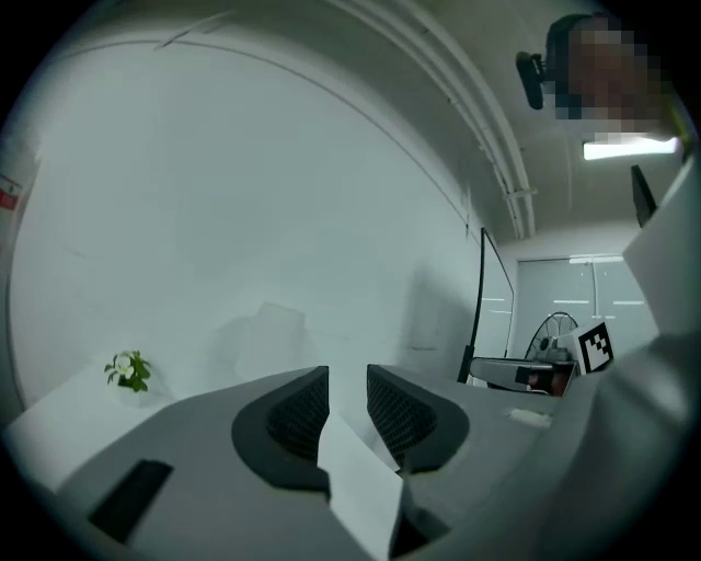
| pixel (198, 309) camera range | 364 millimeters |
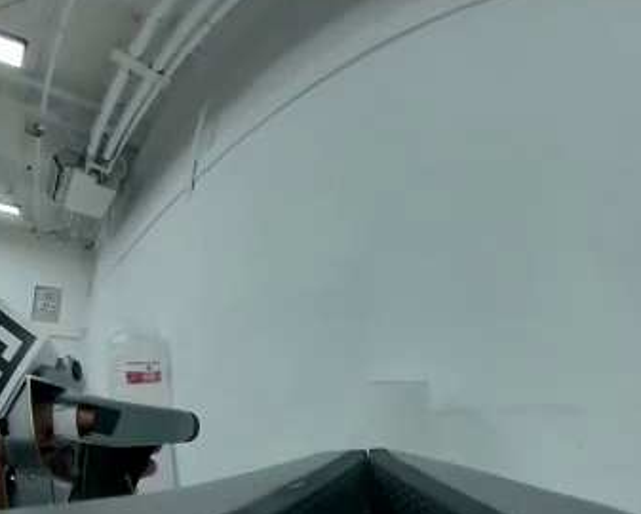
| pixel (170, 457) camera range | 1180 millimeters |
